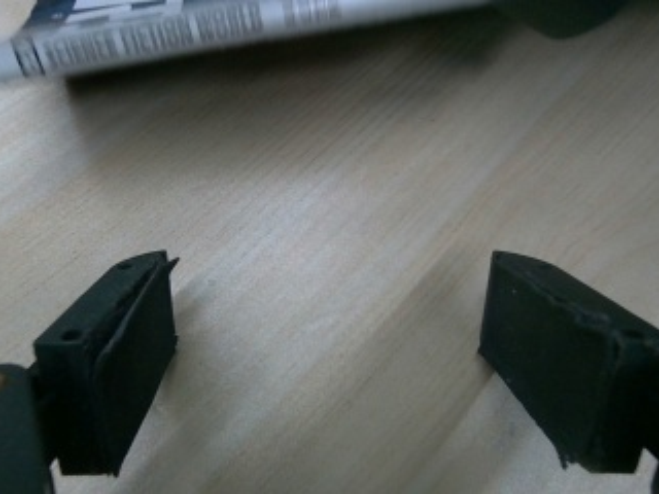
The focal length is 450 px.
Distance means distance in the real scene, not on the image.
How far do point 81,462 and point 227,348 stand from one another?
43 millimetres

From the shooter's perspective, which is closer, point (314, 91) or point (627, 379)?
point (627, 379)

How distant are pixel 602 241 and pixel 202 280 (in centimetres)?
10.2

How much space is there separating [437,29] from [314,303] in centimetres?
9.7

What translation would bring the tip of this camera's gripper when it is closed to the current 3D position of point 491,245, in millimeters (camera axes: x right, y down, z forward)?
(40, -8, 3)

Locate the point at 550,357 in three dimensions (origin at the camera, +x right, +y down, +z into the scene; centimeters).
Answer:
(3.4, 1.7, 7.2)

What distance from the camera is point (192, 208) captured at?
0.11m

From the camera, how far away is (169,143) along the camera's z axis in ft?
0.39

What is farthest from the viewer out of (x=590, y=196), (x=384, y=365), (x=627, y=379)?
(x=590, y=196)

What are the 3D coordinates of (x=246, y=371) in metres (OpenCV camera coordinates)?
(-0.019, 0.028, 0.100)

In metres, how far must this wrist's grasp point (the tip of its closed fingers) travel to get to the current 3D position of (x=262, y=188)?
0.03

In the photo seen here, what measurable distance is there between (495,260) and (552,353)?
2.2 cm

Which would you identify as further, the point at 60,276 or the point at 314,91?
the point at 314,91

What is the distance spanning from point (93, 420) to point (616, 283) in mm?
119

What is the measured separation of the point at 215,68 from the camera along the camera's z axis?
13.1cm

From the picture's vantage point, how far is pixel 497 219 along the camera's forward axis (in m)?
0.12

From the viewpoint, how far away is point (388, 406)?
0.10 meters

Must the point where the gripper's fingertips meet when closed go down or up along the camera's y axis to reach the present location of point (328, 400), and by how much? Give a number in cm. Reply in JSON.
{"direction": "down", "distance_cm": 2.6}

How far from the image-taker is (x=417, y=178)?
122 mm

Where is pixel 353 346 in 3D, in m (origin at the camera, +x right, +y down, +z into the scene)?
(0.005, 0.023, 0.104)

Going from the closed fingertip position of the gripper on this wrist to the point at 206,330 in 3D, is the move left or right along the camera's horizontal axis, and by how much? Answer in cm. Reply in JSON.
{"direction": "left", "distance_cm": 2.9}

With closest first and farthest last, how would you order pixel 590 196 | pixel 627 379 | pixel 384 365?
pixel 627 379 → pixel 384 365 → pixel 590 196

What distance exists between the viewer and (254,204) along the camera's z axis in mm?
115

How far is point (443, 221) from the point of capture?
118 millimetres

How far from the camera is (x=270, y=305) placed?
10.6 centimetres

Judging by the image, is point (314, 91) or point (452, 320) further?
point (314, 91)

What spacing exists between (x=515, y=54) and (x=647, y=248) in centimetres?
6.8
